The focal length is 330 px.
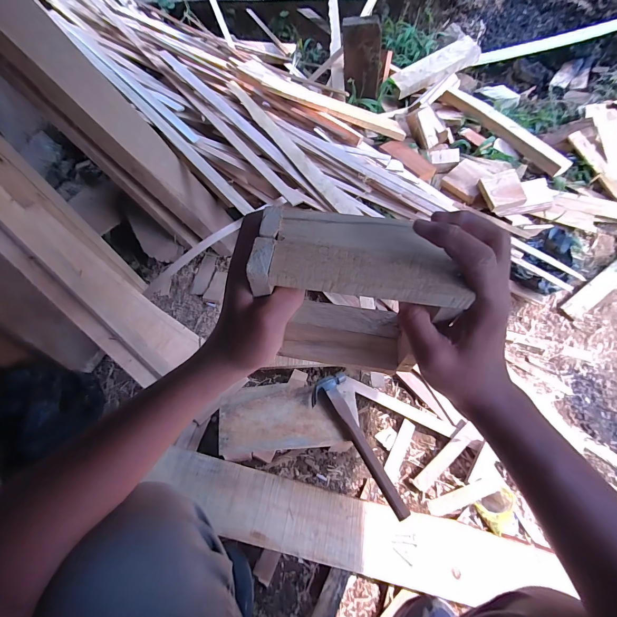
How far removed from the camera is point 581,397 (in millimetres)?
789

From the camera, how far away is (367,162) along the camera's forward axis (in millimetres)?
963

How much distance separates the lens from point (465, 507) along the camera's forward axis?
65.4cm

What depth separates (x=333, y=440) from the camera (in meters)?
0.63

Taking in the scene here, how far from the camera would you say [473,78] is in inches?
50.08

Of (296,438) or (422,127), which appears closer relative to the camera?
(296,438)

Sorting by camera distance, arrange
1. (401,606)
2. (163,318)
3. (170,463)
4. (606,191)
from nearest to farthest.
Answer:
(401,606) < (170,463) < (163,318) < (606,191)

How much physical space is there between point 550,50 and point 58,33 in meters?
1.56

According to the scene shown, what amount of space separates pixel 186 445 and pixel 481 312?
2.285ft

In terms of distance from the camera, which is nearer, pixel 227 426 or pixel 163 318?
pixel 227 426

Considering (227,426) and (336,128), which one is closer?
(227,426)

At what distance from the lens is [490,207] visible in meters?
1.01

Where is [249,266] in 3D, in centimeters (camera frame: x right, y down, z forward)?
(-4.0, -2.9, 22.2)

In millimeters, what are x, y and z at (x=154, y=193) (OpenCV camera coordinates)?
(-419, -313, 891)

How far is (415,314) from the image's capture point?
0.24m

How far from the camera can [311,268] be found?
222 millimetres

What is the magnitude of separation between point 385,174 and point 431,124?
0.33 meters

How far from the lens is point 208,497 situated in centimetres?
64.6

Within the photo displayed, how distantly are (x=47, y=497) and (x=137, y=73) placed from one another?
1195mm

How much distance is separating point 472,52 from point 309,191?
0.92 meters

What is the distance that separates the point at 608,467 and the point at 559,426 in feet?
0.37

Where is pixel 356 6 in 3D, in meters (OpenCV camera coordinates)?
(0.169, -1.059, 1.147)

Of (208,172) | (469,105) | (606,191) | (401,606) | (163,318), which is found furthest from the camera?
(469,105)
